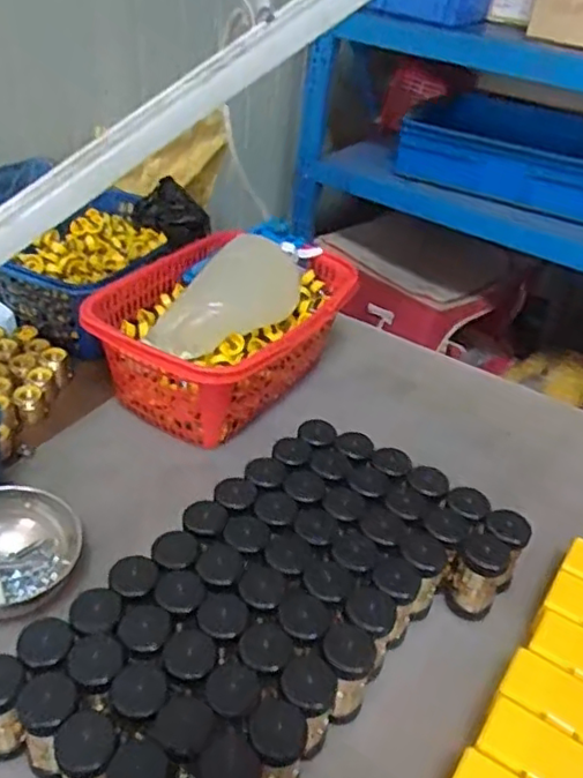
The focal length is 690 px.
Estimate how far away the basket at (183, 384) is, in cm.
75.2
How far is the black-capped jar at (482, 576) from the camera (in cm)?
54.1
